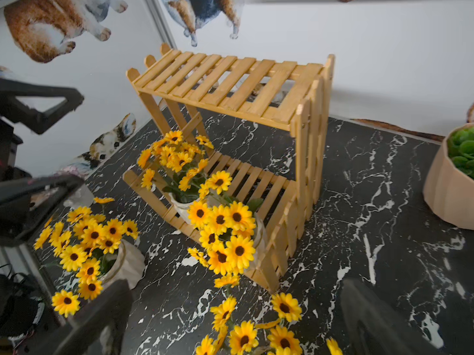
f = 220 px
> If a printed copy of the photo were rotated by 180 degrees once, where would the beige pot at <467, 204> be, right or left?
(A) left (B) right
(A) left
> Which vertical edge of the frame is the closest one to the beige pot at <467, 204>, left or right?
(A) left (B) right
(B) right
